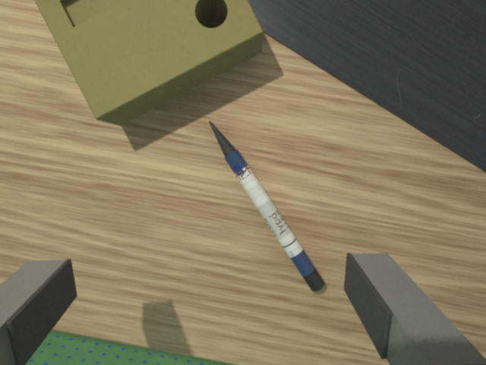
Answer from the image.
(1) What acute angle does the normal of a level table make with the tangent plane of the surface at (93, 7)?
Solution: 90 deg.
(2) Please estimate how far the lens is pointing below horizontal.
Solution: 86 deg.
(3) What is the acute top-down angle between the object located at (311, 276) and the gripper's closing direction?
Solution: 58 deg.
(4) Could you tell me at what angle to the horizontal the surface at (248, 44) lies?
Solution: 90 deg.
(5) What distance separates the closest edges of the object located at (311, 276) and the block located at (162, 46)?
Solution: 2.0 cm.
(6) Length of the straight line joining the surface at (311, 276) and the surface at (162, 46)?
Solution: 13.9 cm.
